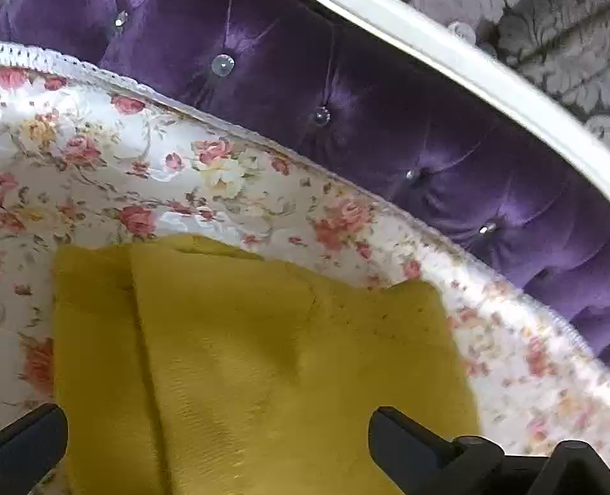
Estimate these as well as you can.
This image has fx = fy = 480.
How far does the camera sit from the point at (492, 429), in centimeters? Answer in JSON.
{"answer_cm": 31.4}
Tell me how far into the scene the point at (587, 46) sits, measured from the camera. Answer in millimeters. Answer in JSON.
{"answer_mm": 372}
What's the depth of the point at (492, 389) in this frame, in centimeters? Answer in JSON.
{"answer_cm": 34.6}
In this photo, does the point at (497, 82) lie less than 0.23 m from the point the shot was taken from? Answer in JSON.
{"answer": false}
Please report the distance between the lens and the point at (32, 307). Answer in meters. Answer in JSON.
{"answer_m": 0.190}
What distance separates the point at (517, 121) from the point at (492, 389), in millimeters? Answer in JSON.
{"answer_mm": 248}
